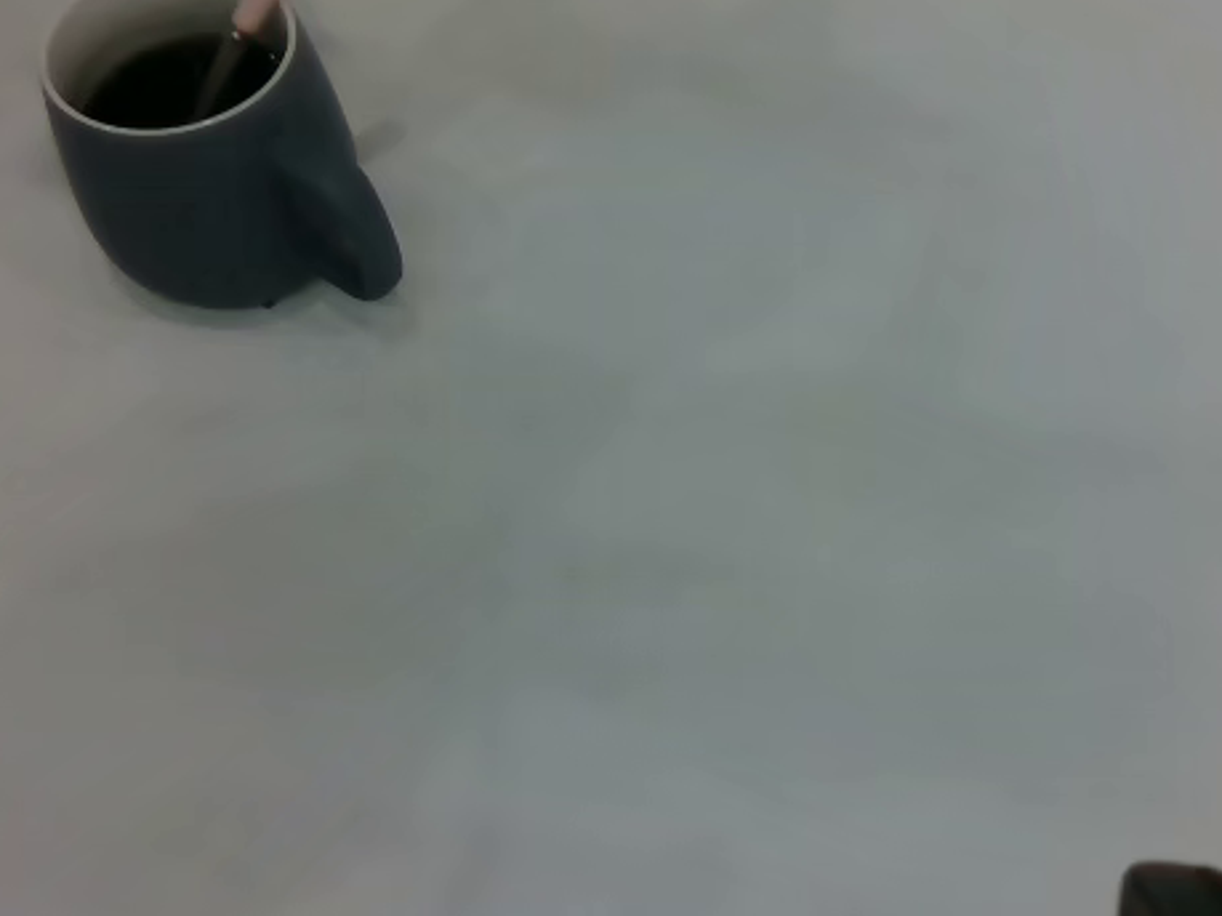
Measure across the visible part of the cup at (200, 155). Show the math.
Physical span ≈ 9.0 cm
Edges: (82, 206), (336, 97)
Span in the image = √((336 - 82)² + (206 - 97)²) = 276 px
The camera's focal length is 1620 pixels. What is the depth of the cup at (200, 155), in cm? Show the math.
Depth = focal length · physical span / span in the image = 1620 · 9.0 / 276 = 52.8 cm
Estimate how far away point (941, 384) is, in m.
0.574
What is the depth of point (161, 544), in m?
0.535
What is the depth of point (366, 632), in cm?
52.0
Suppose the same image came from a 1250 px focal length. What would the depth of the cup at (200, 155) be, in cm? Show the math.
Depth = focal length · physical span / span in the image = 1250 · 9.0 / 276 = 40.8 cm
